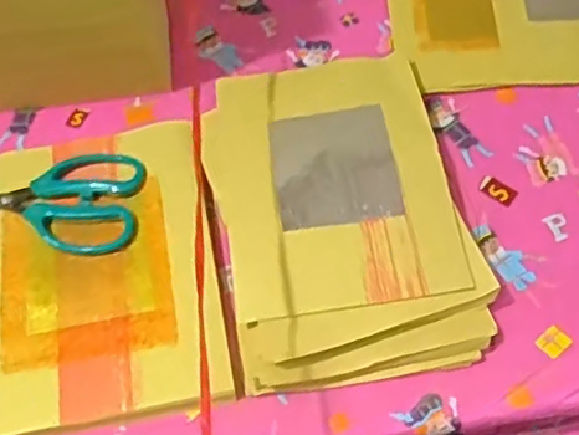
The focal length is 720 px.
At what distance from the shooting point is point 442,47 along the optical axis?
64.1 cm

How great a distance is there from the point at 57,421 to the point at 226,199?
191 millimetres

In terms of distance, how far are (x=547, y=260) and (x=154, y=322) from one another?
0.942 ft

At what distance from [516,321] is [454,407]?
8.0 centimetres

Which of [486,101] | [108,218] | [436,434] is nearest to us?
[436,434]

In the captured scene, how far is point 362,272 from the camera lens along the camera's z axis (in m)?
0.493

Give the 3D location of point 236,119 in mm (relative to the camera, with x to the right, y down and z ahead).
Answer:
(-41, -77, 569)

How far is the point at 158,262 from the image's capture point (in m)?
0.528

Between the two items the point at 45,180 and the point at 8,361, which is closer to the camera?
the point at 8,361

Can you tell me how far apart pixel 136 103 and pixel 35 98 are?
0.084 meters

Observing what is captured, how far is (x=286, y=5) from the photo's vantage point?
2.229 ft

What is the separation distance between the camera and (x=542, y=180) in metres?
0.562

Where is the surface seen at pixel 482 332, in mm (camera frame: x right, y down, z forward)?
(129, 77, 474)

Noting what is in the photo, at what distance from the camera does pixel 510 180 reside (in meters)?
0.562

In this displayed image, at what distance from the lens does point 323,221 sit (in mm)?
521

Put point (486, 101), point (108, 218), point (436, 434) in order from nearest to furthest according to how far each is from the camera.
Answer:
point (436, 434) < point (108, 218) < point (486, 101)

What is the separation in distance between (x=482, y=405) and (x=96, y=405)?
0.256m

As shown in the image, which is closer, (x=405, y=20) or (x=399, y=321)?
(x=399, y=321)

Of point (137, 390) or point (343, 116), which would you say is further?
point (343, 116)

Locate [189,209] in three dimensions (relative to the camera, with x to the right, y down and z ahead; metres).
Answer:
(-0.076, -0.006, 0.546)

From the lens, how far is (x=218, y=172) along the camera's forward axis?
0.545 meters

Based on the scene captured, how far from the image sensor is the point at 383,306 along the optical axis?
48.2 centimetres

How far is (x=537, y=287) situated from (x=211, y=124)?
10.90 inches
